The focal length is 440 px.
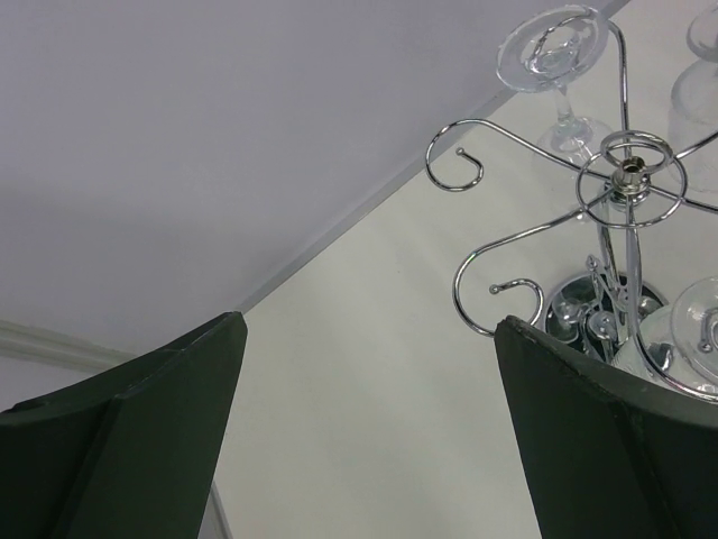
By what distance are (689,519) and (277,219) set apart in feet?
2.166

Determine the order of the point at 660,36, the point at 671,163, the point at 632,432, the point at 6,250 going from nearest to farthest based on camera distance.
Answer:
the point at 632,432, the point at 671,163, the point at 6,250, the point at 660,36

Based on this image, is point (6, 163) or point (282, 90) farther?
point (282, 90)

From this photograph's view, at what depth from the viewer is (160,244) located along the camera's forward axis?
612mm

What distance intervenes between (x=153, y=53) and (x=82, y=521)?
488mm

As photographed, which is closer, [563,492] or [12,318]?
[563,492]

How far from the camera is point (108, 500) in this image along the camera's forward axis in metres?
0.074

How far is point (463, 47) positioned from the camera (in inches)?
24.79

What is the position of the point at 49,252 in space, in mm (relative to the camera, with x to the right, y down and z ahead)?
(-391, -23, 539)

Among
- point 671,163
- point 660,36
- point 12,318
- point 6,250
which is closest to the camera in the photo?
point 671,163

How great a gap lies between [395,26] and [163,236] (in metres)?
0.417

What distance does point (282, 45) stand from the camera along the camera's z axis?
1.651 feet

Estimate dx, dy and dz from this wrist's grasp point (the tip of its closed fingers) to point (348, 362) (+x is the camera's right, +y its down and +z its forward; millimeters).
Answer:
(-25, 114, 488)

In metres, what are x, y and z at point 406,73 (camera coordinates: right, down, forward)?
(0.059, -0.277, 0.616)

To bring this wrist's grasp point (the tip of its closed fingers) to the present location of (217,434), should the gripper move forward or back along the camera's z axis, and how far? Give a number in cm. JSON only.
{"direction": "back", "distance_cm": 2.4}

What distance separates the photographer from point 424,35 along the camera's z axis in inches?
23.02

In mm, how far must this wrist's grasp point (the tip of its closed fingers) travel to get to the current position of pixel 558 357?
64

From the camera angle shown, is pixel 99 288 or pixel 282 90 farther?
pixel 99 288

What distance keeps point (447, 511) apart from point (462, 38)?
62.3 cm

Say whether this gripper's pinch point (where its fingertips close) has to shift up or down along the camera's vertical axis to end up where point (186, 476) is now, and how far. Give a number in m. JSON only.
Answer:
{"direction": "down", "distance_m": 0.031}

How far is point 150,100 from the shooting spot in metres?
0.475

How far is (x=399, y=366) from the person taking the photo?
0.603m

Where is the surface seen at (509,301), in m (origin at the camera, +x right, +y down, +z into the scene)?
(0.191, 0.041, 0.576)

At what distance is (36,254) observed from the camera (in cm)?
53.1

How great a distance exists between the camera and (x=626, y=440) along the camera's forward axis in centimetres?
7.3

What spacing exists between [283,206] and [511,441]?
45.2 cm

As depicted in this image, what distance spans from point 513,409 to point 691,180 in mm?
567
